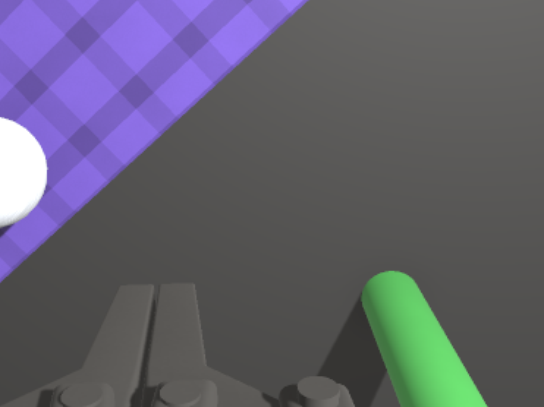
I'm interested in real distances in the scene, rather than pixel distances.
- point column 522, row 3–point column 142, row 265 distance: 0.670 m
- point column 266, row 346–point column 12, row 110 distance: 0.826 m
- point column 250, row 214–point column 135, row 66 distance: 0.703 m
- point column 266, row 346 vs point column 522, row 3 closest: point column 522, row 3
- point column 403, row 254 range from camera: 1.069 m
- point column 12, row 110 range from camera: 0.344 m
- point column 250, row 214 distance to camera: 1.037 m
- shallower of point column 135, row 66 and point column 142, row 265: point column 135, row 66
